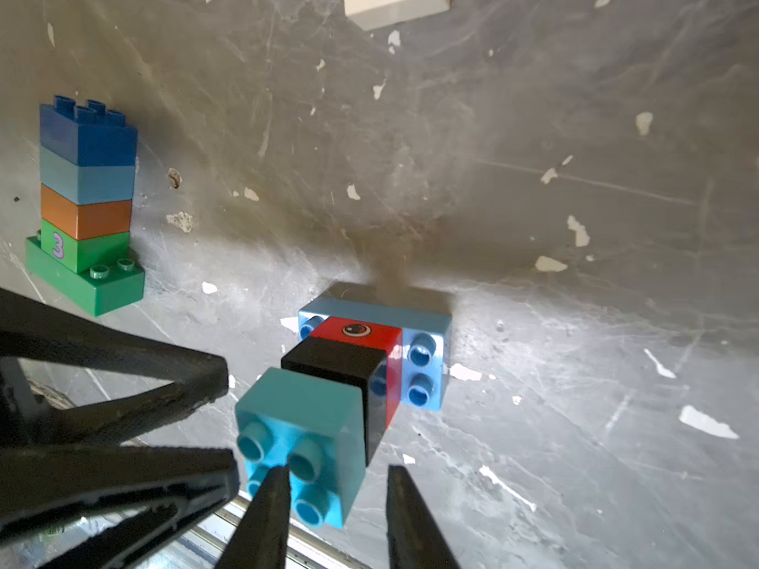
Suppose a radar at the camera lens pinged once. Would the echo off the taller lego tower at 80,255 arrive before the echo off the teal brick at 297,412?
(A) no
(B) yes
Answer:
A
Tearing strips off a print of this image starting at its top, which of the taller lego tower or the teal brick at 297,412 is torn away first?
(A) the taller lego tower
(B) the teal brick
Answer:
A
Turn the picture upside down. Is the teal brick at 297,412 now to the right or left of the taller lego tower?
(A) left
(B) right
Answer:
A
From the middle of the image, which direction, left or right, should a sideways sweep go so that it meets the taller lego tower on its way to the border?
(A) left
(B) right
Answer:
A
Compared with the teal brick at 297,412, does the taller lego tower have more room between it and the photo's top edge?
(A) yes
(B) no
Answer:
B
